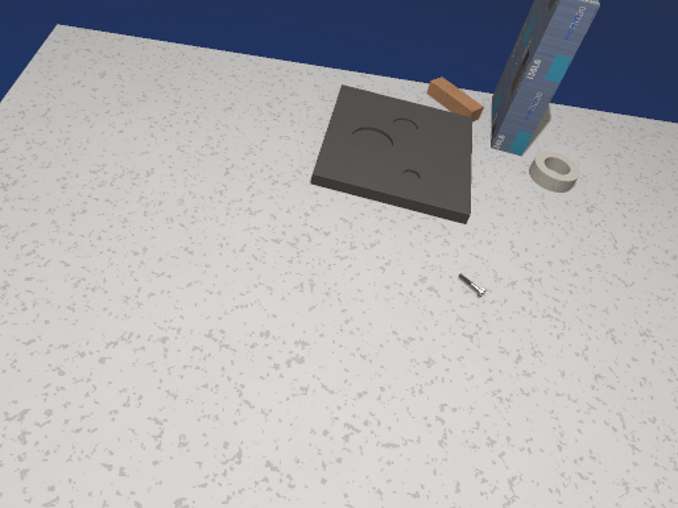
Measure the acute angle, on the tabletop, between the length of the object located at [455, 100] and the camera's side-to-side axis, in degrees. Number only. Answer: 50
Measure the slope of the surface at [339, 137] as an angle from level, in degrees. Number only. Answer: 0
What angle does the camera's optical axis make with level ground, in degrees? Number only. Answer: 48
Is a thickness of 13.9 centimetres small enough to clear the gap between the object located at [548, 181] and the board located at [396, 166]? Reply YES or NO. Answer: NO
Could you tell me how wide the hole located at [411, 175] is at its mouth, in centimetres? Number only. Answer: 2.0
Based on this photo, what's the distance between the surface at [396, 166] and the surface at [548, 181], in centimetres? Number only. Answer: 18.8
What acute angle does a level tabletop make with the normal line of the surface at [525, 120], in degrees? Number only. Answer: 0
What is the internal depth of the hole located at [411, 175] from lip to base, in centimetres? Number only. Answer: 0.3
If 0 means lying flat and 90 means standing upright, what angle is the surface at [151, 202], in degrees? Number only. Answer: 0
